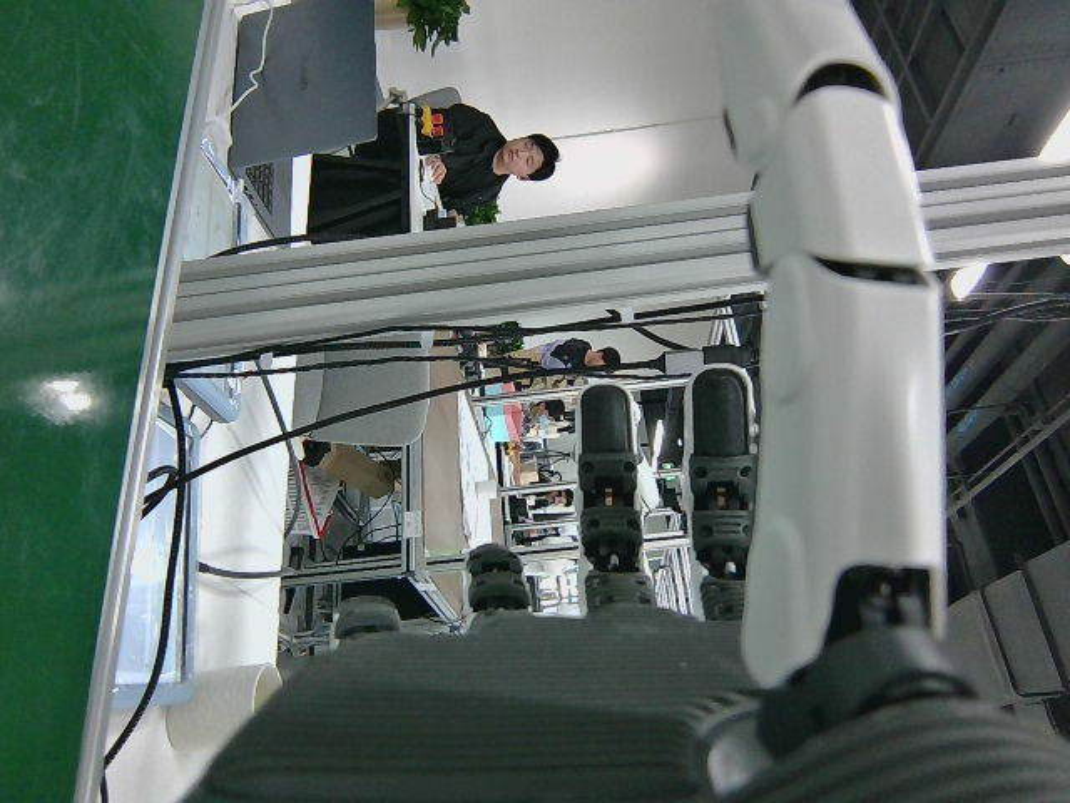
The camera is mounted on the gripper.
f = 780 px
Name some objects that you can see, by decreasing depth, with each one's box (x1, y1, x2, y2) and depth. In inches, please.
gray laptop: [239, 159, 293, 238]; 49.8 in
gray laptop: [227, 0, 378, 177]; 45.5 in
white cylinder: [166, 664, 283, 751]; 31.9 in

